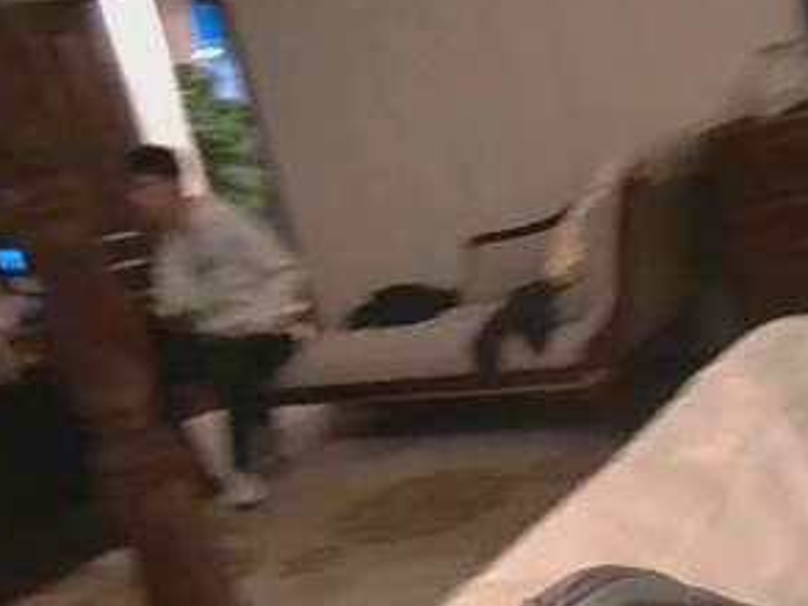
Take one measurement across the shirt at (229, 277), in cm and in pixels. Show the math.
True span ≈ 45.9 cm
Opposite edges: (229, 206), (229, 333)
Span in the image = 333 − 206 = 127 px
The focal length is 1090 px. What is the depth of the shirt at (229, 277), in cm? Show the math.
Depth = focal length × true span ÷ span in the image = 1090 × 45.9 ÷ 127 = 393.9 cm
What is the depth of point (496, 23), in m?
4.005
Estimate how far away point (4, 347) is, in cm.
331.8
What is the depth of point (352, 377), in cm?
395.1
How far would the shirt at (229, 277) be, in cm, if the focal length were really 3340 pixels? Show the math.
Depth = focal length × true span ÷ span in the image = 3340 × 45.9 ÷ 127 = 1207.1 cm
